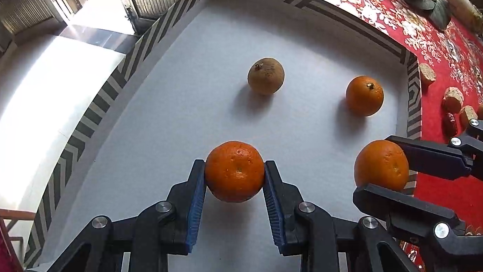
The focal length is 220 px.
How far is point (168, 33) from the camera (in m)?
0.169
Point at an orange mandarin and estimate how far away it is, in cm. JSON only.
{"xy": [234, 171], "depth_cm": 10.4}
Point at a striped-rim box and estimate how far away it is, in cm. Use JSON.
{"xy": [96, 104], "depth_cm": 12.5}
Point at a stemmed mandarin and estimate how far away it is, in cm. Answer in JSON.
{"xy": [364, 95], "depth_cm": 13.9}
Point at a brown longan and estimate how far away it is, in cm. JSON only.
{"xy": [266, 76], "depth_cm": 14.5}
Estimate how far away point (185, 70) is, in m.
0.172
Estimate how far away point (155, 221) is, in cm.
6.8
